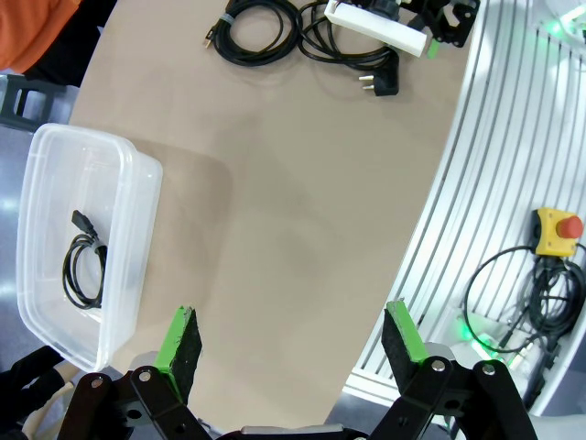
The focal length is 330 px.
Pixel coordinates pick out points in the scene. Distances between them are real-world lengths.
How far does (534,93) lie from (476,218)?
0.28 m

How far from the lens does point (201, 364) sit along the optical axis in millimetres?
474

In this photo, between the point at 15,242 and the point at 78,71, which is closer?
the point at 78,71

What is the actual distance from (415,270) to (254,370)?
12.35 inches

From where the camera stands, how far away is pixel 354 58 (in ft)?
1.26

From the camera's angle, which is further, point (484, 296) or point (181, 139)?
point (484, 296)

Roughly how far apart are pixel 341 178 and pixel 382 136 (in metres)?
0.07

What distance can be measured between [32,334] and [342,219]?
95.66 inches

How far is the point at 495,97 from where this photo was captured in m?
0.49

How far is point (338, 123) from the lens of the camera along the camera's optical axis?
1.335 ft

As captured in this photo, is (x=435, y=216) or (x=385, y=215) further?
(x=435, y=216)

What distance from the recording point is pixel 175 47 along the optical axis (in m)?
0.44

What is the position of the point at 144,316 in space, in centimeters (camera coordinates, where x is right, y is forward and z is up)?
(-23.8, 48.5, -14.4)

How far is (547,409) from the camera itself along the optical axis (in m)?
0.45

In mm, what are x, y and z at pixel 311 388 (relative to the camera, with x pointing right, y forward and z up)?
(28, 445, -234)

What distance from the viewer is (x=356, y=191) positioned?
0.41 m

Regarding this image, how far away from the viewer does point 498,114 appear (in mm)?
493
